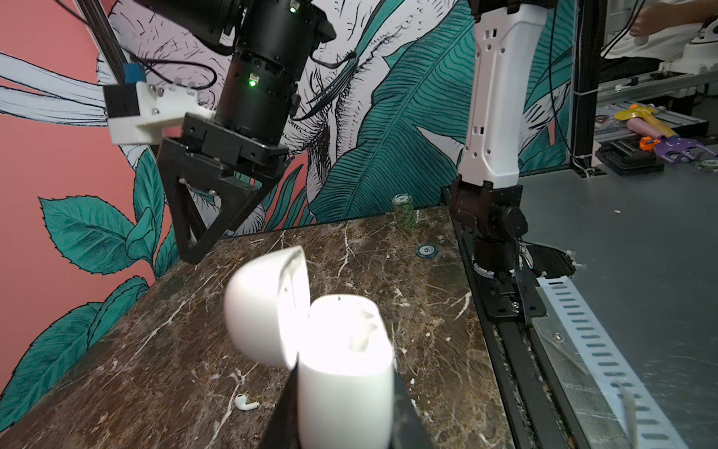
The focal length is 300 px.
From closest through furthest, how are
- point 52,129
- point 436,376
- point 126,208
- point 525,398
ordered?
point 525,398 → point 436,376 → point 52,129 → point 126,208

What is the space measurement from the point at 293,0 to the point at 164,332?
0.582 m

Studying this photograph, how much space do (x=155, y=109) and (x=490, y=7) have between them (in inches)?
14.41

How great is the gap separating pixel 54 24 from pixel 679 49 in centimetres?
172.0

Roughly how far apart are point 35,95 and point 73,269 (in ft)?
1.099

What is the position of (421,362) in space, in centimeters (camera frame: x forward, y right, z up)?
(39.5, 7.7, -16.1)

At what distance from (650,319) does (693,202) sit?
28.7cm

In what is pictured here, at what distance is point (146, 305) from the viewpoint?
0.641 m

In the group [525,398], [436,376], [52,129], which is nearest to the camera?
[525,398]

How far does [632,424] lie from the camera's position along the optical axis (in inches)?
11.81

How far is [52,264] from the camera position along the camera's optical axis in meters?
0.554

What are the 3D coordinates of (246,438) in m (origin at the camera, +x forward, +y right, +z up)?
(0.363, -0.135, -0.236)

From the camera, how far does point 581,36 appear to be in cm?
57.3

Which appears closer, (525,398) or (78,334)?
(525,398)

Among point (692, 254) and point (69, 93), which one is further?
point (69, 93)

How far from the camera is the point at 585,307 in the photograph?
1.330ft

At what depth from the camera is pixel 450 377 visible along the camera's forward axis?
0.372 meters

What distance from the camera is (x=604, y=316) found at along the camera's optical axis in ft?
1.282

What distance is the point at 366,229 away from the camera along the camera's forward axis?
69.3 centimetres

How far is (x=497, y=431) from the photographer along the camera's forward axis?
31.9 cm

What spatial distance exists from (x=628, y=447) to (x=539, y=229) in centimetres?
32.4

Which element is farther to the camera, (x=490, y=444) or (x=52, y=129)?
(x=52, y=129)

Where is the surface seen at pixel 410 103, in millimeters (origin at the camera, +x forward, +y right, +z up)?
(682, 115, 262)
